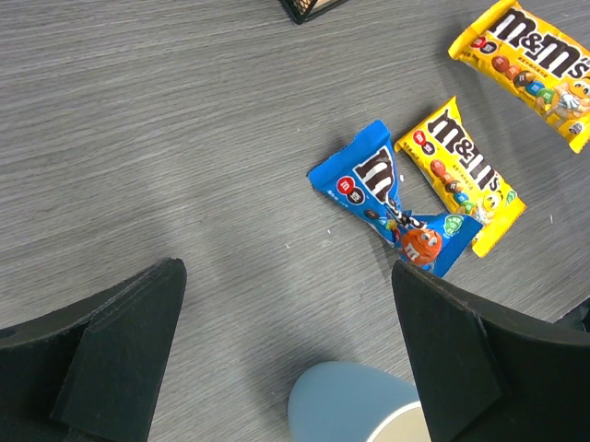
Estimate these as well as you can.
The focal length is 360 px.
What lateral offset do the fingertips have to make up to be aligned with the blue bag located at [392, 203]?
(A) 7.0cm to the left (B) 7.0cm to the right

(B)

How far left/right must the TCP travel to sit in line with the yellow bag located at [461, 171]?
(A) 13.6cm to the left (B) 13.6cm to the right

(B)

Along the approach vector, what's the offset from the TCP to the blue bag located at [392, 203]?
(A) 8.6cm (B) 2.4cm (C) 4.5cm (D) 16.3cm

(A)

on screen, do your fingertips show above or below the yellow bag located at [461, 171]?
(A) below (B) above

(A)

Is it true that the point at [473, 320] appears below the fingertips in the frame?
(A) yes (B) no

(A)

